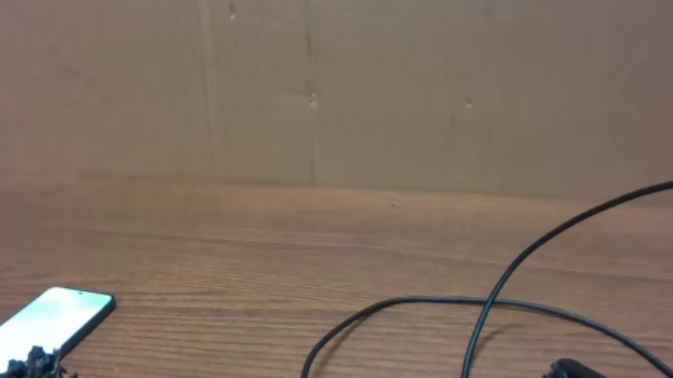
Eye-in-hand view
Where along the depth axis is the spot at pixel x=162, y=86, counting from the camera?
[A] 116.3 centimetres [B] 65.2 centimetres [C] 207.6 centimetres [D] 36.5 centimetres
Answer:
B
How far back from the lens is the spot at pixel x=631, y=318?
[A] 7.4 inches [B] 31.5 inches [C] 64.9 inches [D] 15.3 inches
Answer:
D
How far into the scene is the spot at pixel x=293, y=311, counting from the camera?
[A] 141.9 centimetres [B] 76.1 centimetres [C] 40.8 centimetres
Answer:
C
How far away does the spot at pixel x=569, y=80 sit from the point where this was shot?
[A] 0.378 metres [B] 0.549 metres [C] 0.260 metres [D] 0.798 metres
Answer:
B
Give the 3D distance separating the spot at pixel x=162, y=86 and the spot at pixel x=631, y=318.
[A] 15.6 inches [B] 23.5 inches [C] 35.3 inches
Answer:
B
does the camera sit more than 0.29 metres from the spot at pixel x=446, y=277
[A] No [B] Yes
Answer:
B
